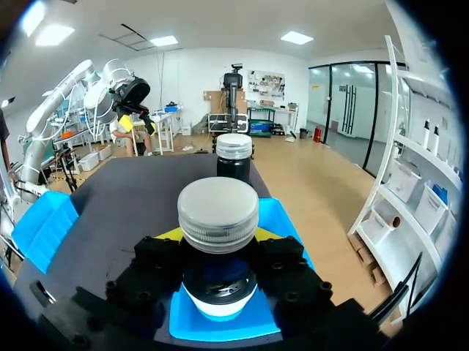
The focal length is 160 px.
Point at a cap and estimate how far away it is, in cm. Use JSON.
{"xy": [233, 145], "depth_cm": 16.1}
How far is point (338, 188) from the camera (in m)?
1.787
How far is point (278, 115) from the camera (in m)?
4.208
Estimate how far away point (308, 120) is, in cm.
424.0
